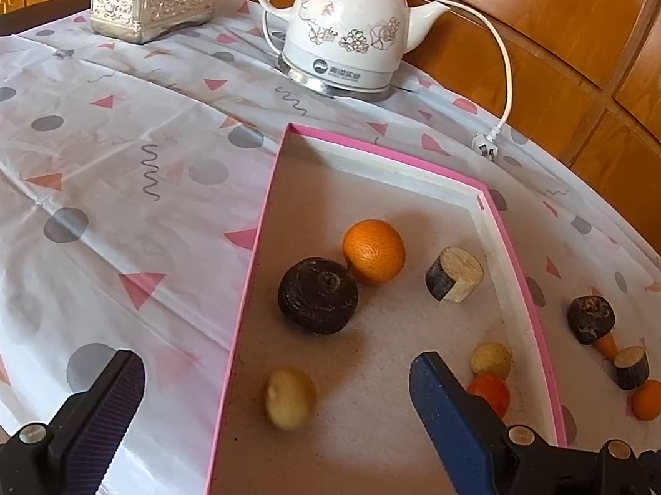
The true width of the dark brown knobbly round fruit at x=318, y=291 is 4.0 centimeters.
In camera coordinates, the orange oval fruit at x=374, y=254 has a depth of 20.9 centimeters.
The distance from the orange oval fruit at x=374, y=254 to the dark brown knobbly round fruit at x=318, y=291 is 4.1 centimeters.
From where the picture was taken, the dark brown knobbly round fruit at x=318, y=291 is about 19.2 centimeters away.
